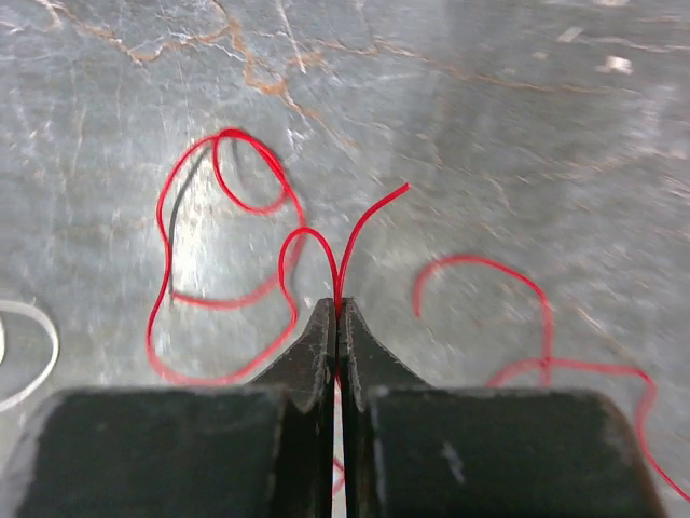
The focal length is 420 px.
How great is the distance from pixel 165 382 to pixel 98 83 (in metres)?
0.126

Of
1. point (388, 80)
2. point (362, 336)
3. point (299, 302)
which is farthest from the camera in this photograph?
point (299, 302)

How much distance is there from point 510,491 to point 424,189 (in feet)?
0.494

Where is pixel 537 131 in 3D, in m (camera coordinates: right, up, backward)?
(0.078, 0.051, -0.167)

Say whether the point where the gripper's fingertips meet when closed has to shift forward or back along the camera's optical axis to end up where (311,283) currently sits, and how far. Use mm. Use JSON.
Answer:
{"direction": "forward", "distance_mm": 30}

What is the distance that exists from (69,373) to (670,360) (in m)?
0.277

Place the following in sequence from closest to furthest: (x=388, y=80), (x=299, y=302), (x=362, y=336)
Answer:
(x=362, y=336), (x=388, y=80), (x=299, y=302)

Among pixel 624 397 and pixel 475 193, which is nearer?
pixel 475 193

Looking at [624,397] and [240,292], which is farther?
[624,397]

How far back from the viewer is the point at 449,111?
164mm

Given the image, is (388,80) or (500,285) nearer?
(388,80)

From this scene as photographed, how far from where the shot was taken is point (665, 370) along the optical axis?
0.198 meters

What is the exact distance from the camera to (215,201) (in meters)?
0.169

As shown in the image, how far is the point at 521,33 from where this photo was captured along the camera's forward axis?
0.157 m

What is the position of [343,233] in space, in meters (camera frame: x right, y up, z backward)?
(0.000, 0.011, -0.175)

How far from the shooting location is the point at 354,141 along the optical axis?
0.543ft

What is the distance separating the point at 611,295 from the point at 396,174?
4.42 inches

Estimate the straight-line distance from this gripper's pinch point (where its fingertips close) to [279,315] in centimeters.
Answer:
4.2

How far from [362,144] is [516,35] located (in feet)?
0.231

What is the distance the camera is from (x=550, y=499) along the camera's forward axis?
0.094 feet

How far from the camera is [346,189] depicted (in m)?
0.170

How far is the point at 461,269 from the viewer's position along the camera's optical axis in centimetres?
18.1

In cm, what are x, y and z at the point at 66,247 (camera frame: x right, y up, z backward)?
(-11.4, 0.5, -17.1)

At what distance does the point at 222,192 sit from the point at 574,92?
144mm

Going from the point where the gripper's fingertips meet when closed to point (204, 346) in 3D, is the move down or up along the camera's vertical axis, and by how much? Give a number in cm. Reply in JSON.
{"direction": "down", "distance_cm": 2.0}

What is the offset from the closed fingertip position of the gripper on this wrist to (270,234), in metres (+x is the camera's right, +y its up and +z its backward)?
(-0.028, 0.028, -0.024)

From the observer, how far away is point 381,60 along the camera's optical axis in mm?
158
